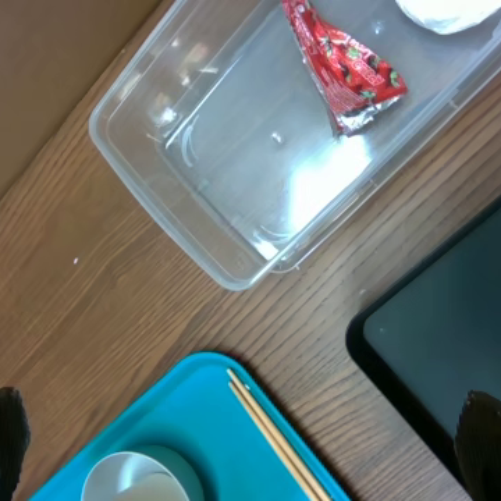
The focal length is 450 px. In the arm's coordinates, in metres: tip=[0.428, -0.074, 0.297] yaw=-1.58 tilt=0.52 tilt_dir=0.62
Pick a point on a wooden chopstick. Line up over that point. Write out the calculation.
Wooden chopstick: pixel (294, 468)
Where the gripper would land: (354, 284)
Gap right in the image ≈ -0.049 m
Gap up in the image ≈ -0.164 m
Image right, in the arm's axes = (cos(yaw), sin(yaw)) = (cos(-1.58), sin(-1.58)) = (-0.009, -1.000)
Image up, in the arm's axes = (-sin(yaw), cos(yaw)) = (1.000, -0.009)
Move = gap right × image right + gap up × image up = -0.049 × (-0.009, -1.000) + (-0.164) × (1.000, -0.009) = (-0.164, 0.050) m
New position = tip + move = (0.428, -0.074) + (-0.164, 0.050) = (0.264, -0.024) m
Length of the move = √((-0.164)² + 0.050²) = 0.171 m
Lined up to begin with (within 0.02 m)? 0.171 ≥ 0.02, so no
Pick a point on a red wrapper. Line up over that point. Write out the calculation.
Red wrapper: pixel (359, 82)
Where the gripper would land: (354, 284)
Gap right in the image ≈ 0.004 m
Gap up in the image ≈ 0.165 m
Image right, in the arm's axes = (cos(yaw), sin(yaw)) = (cos(-1.58), sin(-1.58)) = (-0.009, -1.000)
Image up, in the arm's axes = (-sin(yaw), cos(yaw)) = (1.000, -0.009)
Move = gap right × image right + gap up × image up = 0.004 × (-0.009, -1.000) + 0.165 × (1.000, -0.009) = (0.165, -0.005) m
New position = tip + move = (0.428, -0.074) + (0.165, -0.005) = (0.593, -0.079) m
Length of the move = √(0.165² + (-0.005)²) = 0.165 m
Lined up to begin with (within 0.02 m)? 0.165 ≥ 0.02, so no
